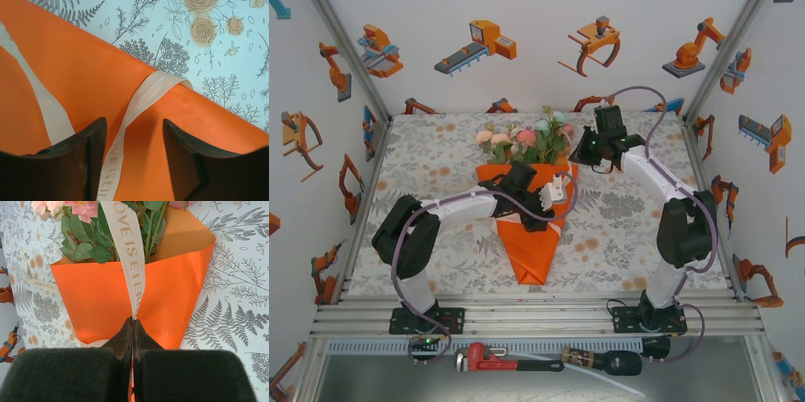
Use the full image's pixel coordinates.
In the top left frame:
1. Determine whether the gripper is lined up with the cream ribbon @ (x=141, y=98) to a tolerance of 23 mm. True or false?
True
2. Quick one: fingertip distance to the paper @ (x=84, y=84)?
That's about 58 mm.
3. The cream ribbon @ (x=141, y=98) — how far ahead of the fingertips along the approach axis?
18 mm or so.
